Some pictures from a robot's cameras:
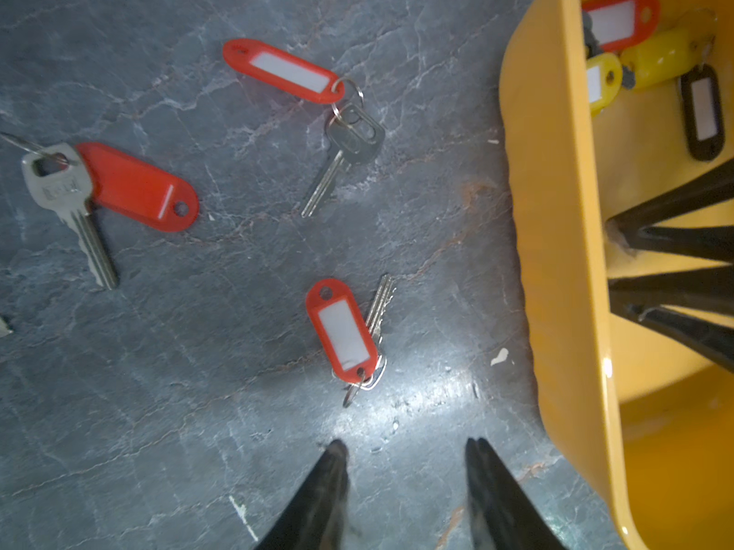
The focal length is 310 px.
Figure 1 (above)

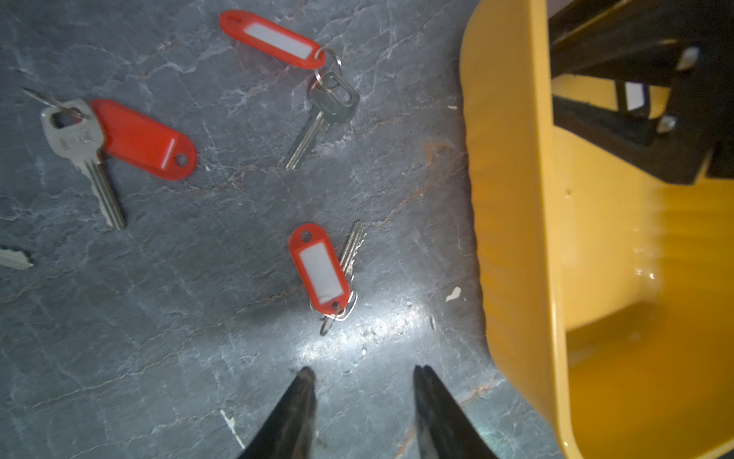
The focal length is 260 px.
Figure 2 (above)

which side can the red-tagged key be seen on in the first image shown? left
